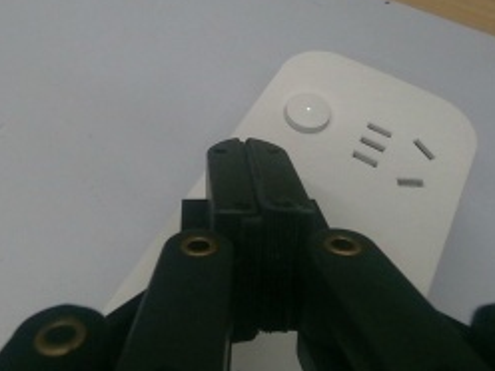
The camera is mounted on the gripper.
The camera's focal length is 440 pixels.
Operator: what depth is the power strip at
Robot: 5.1 in.
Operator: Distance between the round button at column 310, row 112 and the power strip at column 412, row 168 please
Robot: 1.4 in.
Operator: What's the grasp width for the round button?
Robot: 0.6 in.
